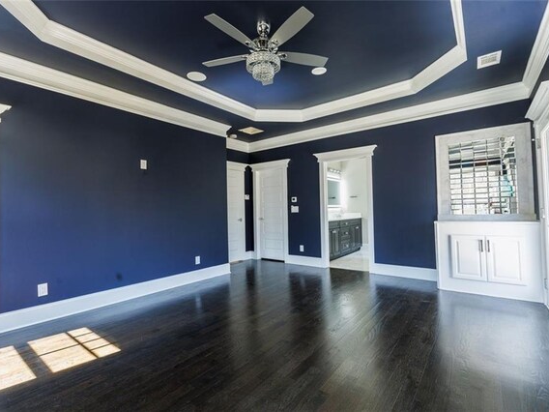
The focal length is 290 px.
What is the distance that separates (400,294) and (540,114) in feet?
8.46

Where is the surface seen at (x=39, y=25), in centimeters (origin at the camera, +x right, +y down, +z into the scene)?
(-200, -153, 242)

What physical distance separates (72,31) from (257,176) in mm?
4530

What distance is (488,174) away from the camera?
409cm

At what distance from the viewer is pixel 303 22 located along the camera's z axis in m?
2.14

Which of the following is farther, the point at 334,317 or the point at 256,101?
the point at 256,101

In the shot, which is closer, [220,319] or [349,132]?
[220,319]

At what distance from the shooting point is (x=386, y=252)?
4963 millimetres

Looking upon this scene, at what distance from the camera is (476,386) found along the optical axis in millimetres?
1909

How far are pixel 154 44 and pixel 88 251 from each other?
2487 millimetres

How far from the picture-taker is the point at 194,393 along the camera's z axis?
1.88m

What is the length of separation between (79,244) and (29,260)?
0.49m

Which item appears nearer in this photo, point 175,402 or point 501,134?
point 175,402

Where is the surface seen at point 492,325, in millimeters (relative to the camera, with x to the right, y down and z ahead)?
(2126, 1166, 2877)

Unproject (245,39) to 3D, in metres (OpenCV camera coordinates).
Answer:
(-0.23, -1.36, 2.35)

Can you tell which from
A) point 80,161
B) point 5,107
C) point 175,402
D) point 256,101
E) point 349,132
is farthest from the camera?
point 349,132

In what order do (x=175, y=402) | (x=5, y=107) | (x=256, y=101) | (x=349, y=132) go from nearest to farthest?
1. (x=175, y=402)
2. (x=5, y=107)
3. (x=256, y=101)
4. (x=349, y=132)

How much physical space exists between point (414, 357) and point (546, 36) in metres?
3.00

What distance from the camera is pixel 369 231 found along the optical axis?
514 centimetres

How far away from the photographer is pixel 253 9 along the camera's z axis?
2.40 meters

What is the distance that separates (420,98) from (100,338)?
16.1 ft

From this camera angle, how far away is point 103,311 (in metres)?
3.41

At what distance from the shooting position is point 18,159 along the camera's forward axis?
2976mm
